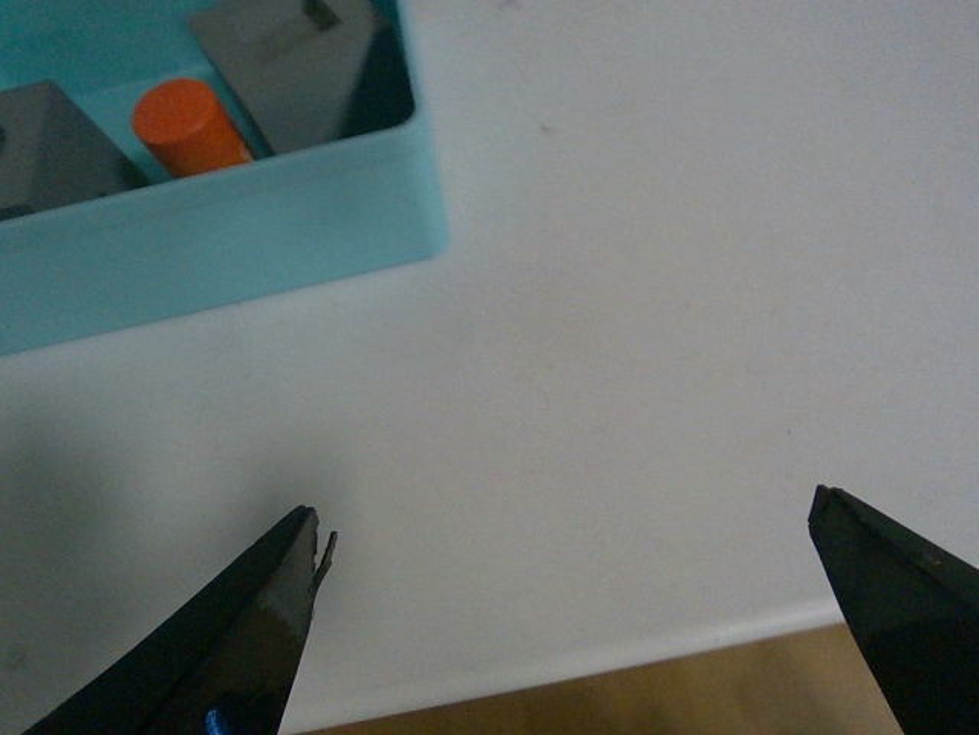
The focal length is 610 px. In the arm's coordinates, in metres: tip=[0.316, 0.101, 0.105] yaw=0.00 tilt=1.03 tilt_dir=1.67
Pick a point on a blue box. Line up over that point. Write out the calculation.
Blue box: pixel (352, 205)
Spot straight below the gripper: (574, 630)
Error right in the picture: about -0.095 m
Error up in the picture: about 0.183 m
Picture right, in the arm's axes = (cos(yaw), sin(yaw)) = (cos(0.00), sin(0.00)) = (1.000, 0.000)
Picture up, in the arm's axes = (-sin(yaw), cos(yaw)) = (0.000, 1.000)
Move = error right * picture right + error up * picture up = -0.095 * (1.000, 0.000) + 0.183 * (0.000, 1.000) = (-0.095, 0.183) m
Target = tip + move = (0.316, 0.101) + (-0.095, 0.183) = (0.221, 0.284) m
Distance to move = sqrt((-0.095)^2 + 0.183^2) = 0.206 m
Lined up before the move (within 0.02 m)? 0.206 >= 0.02, so no
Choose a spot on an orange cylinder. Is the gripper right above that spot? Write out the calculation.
Orange cylinder: pixel (181, 121)
Spot straight below the gripper: (574, 630)
Error right in the picture: about -0.187 m
Error up in the picture: about 0.234 m
Picture right, in the arm's axes = (cos(yaw), sin(yaw)) = (cos(0.00), sin(0.00)) = (1.000, 0.000)
Picture up, in the arm's axes = (-sin(yaw), cos(yaw)) = (0.000, 1.000)
Move = error right * picture right + error up * picture up = -0.187 * (1.000, 0.000) + 0.234 * (0.000, 1.000) = (-0.187, 0.234) m
Target = tip + move = (0.316, 0.101) + (-0.187, 0.234) = (0.129, 0.335) m
Distance to move = sqrt((-0.187)^2 + 0.234^2) = 0.300 m
Lined up (within 0.02 m)? 0.300 >= 0.02, so no
